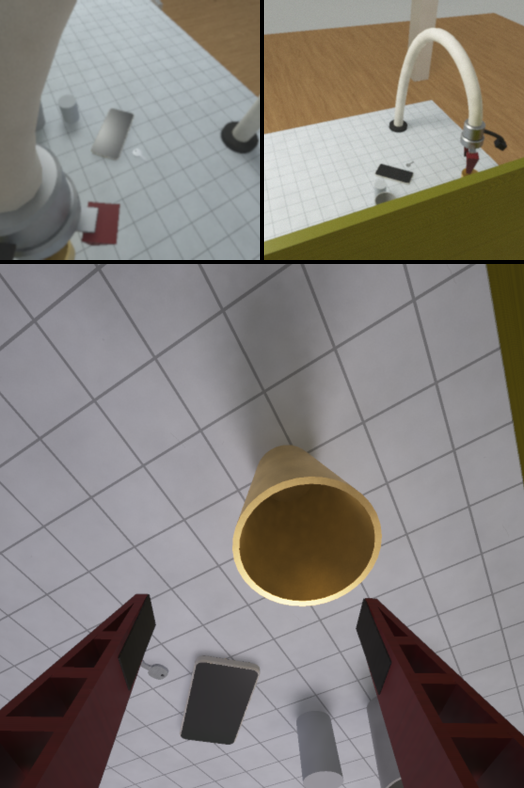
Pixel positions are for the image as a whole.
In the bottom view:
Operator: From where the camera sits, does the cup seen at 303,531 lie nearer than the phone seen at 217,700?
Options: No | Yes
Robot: Yes
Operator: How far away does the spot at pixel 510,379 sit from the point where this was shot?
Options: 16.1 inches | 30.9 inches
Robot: 16.1 inches
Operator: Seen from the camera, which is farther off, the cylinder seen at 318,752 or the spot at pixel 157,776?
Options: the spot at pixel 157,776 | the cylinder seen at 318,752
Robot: the spot at pixel 157,776
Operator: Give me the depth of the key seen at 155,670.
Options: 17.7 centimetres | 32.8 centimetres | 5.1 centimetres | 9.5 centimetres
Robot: 32.8 centimetres
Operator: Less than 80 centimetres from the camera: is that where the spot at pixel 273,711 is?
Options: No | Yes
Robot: Yes
